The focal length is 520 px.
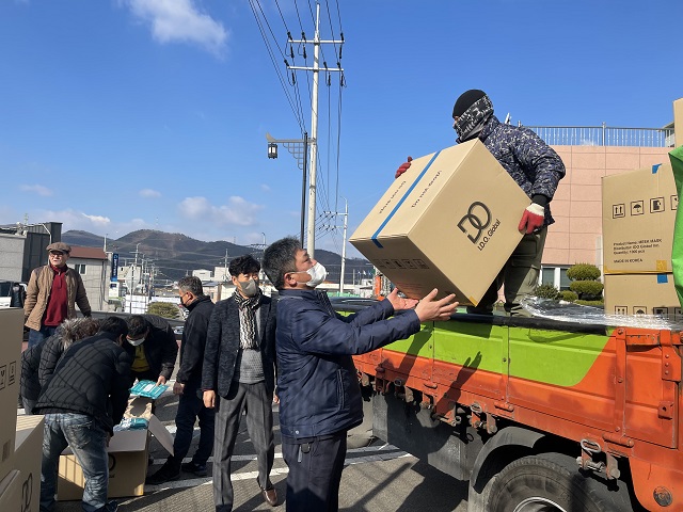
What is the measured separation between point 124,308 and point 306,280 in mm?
55742

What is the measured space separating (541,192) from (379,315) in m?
1.12

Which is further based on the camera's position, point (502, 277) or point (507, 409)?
point (502, 277)

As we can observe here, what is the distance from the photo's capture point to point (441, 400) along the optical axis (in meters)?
3.14

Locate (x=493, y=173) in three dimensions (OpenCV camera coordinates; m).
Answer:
(0.79, -0.43, 2.74)

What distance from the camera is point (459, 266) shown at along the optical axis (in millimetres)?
2617

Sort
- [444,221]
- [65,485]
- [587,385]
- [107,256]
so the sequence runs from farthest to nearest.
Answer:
[107,256], [65,485], [444,221], [587,385]

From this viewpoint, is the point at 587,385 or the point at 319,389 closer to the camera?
the point at 587,385

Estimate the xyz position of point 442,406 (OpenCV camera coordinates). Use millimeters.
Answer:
(602, 901, 3127)

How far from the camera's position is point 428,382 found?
10.8 ft

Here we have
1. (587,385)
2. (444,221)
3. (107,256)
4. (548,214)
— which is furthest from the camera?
(107,256)

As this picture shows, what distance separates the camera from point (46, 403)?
3.46 meters

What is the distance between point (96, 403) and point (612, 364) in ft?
10.2

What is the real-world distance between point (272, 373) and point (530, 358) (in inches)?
88.5

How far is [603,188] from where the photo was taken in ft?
11.0

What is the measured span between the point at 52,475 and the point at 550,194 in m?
3.79

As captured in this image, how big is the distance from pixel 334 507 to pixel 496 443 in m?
0.91

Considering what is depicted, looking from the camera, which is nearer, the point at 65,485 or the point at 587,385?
the point at 587,385

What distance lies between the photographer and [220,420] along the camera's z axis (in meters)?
3.97

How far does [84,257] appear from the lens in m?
52.8

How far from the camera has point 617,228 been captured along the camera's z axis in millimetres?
3184

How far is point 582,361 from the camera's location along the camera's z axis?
2234 millimetres

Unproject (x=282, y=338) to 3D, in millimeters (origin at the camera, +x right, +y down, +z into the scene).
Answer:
(-310, 433, 2744)
